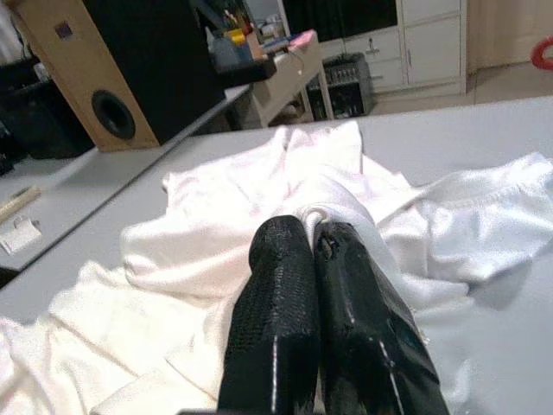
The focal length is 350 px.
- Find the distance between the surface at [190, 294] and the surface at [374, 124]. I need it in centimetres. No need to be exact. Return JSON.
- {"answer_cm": 36}
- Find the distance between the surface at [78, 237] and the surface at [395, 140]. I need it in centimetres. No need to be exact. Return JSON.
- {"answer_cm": 47}
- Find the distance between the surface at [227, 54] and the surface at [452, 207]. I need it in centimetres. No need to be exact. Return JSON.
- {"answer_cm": 86}
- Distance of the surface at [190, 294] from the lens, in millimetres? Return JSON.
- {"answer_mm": 306}
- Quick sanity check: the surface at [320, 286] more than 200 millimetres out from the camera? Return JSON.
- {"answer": false}
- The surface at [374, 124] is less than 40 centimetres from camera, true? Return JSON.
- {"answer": false}
